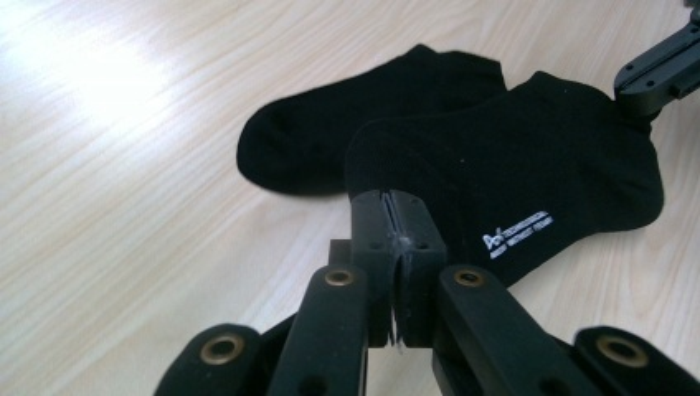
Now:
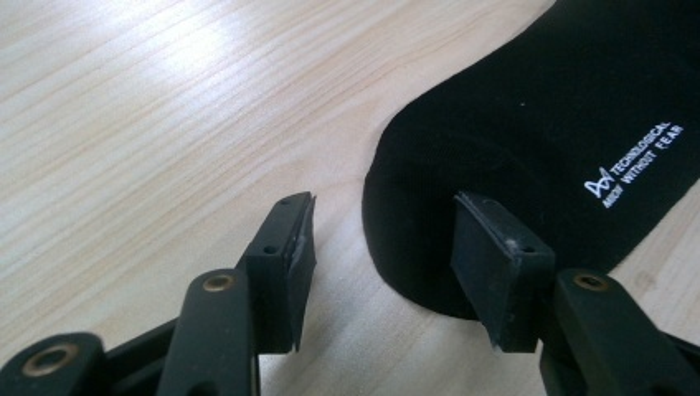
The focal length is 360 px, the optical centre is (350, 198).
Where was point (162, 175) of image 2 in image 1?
[166, 225]
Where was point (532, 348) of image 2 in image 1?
on the gripper
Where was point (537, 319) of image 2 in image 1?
on the gripper
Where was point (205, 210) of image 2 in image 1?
[201, 245]
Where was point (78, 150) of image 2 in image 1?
[99, 214]
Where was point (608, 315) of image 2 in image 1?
on the gripper
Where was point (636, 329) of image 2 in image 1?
on the gripper
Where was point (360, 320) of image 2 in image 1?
hidden
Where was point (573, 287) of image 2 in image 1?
on the gripper
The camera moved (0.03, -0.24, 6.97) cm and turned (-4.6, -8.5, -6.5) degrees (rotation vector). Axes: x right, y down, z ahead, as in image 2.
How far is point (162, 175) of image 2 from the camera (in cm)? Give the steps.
Match in image 1: (166, 225)
Lens distortion: small
Without the rotation = (166, 225) rotated by (4.6, 8.5, 6.5) degrees = (229, 179)
Parallax in x = 229 - 162 = 67 px
Pixels from centre = 229 - 350 = -121 px
Depth = (focal length · move right - pixels from centre · move ahead) / parallax = (360 · 0.03 - (-121) · 6.97) / 67 = (10.8 - (-843.37)) / 67 = 854.17 / 67 = 12.7 cm
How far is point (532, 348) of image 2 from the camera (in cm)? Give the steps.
Match in image 1: it moves with the camera, so can't triangulate
Estimated depth ≈ 7.2 cm
